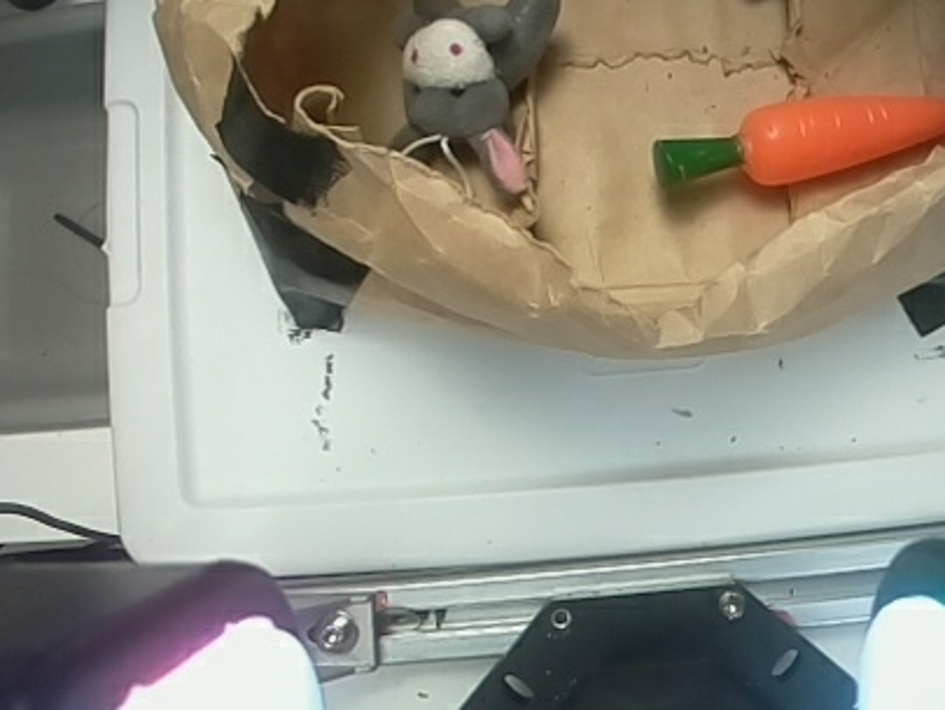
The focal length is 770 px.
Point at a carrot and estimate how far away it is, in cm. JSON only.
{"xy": [817, 136], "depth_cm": 27.2}
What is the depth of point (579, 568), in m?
0.284
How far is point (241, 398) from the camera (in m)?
0.294
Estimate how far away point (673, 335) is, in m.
0.175
